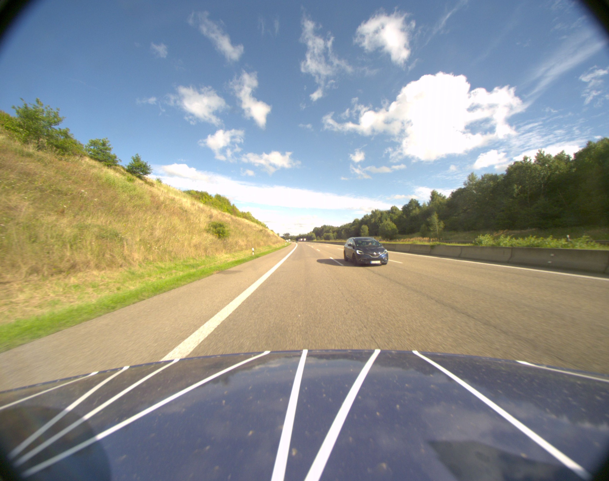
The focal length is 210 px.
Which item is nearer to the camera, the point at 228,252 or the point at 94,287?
the point at 94,287

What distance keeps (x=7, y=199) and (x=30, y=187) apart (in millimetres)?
1677

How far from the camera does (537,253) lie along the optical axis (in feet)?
32.3

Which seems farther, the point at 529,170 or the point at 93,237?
the point at 529,170

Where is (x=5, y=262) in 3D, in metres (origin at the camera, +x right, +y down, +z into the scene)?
(-8.87, 0.58, 6.33)

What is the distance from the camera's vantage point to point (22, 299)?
19.9 feet

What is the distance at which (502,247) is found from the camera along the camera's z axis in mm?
12003

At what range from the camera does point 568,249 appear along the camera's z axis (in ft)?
29.6

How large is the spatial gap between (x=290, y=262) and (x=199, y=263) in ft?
22.5

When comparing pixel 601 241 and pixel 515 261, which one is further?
pixel 601 241

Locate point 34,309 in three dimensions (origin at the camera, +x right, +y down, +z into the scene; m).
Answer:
(-7.46, 1.83, 5.87)

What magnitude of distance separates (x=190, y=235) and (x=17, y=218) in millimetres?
11077

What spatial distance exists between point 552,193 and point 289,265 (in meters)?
60.6

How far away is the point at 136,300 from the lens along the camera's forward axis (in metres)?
6.27

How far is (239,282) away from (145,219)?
13601 millimetres

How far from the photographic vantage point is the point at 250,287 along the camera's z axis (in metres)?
7.88

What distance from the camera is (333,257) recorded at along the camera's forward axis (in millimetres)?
18821

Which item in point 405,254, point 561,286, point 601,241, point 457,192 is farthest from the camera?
point 457,192

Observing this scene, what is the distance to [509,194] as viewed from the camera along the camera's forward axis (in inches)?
1951

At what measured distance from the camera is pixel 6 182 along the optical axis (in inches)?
411

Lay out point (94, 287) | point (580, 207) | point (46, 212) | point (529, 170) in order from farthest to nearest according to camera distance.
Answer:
1. point (529, 170)
2. point (580, 207)
3. point (46, 212)
4. point (94, 287)

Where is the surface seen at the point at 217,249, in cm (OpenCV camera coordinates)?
(-850, 60, 2068)

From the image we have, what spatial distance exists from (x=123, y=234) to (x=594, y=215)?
5861cm
